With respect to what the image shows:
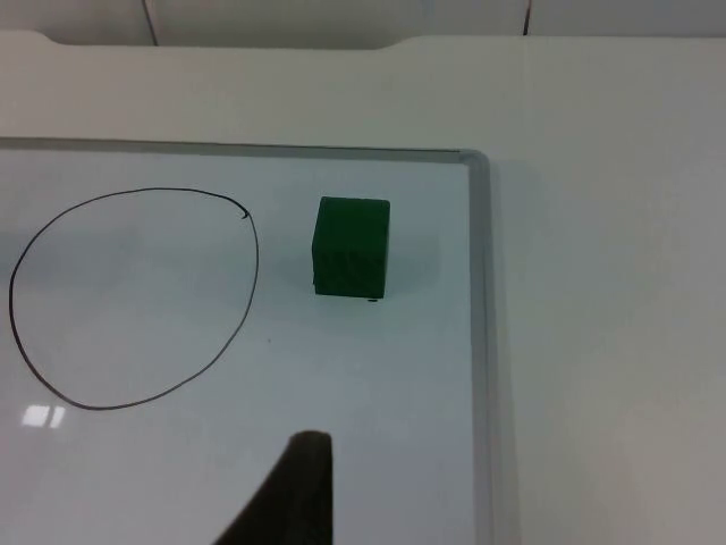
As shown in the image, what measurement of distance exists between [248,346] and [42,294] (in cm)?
16.0

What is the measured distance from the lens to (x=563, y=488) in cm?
39.2

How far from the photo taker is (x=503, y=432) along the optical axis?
0.415m

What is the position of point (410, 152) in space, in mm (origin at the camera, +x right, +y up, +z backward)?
(41, 119, -590)

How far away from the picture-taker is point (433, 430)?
416mm

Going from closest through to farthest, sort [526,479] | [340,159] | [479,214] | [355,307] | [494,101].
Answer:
[526,479], [355,307], [479,214], [340,159], [494,101]

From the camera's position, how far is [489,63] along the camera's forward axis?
683 mm

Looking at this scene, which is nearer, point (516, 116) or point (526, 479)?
point (526, 479)

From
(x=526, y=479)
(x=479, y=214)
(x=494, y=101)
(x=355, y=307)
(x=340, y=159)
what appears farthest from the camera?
(x=494, y=101)

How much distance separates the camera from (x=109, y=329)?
47.3 centimetres

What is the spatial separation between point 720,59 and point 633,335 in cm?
37.1

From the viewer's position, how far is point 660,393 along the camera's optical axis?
431 mm

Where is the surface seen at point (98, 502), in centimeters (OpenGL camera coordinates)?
(-14.8, -11.8, -39.3)

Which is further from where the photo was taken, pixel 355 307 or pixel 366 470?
pixel 355 307

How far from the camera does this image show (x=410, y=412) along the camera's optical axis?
16.70 inches

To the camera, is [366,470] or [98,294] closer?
[366,470]

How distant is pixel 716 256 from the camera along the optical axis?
50.5cm

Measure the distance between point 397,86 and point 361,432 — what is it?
14.69 inches

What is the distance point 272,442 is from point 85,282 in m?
0.197

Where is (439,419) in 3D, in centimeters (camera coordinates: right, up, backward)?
(4.7, -7.7, -42.0)

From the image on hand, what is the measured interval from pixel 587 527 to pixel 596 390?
0.090m

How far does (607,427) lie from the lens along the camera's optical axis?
0.416 metres

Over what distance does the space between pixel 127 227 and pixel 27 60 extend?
0.296 metres
